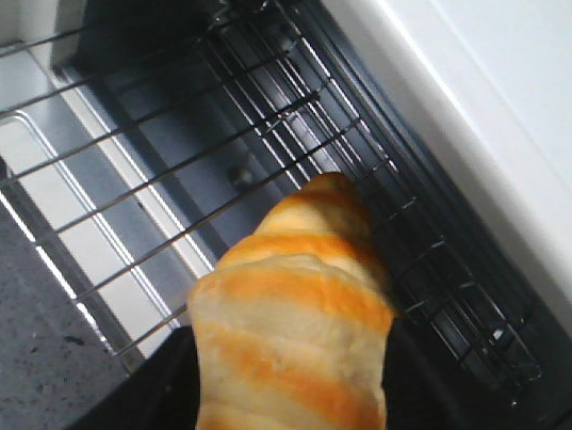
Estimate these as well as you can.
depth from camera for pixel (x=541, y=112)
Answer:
About 4.4 in
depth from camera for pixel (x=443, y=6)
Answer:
About 4.2 in
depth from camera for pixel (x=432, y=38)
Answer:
About 4.1 in
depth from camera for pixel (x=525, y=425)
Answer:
About 2.9 in
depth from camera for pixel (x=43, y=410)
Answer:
About 8.8 in
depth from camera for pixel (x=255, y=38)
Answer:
About 11.7 in
